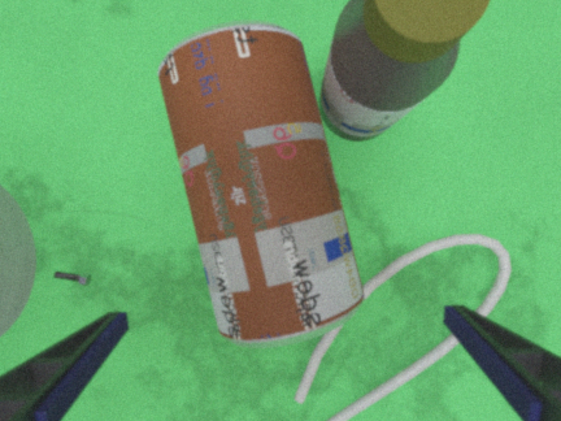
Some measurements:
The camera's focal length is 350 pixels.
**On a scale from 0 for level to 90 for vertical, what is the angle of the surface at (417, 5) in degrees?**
0

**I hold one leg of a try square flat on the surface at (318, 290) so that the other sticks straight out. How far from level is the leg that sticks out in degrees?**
65

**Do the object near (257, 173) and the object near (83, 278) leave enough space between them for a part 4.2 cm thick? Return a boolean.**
True

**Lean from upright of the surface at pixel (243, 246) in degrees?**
74

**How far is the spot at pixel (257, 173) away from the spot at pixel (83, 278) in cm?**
12.7

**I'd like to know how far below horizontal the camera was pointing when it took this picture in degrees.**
88

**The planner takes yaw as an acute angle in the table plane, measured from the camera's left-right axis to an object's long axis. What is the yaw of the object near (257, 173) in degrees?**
76

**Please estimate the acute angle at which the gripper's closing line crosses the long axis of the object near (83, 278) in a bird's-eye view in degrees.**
10

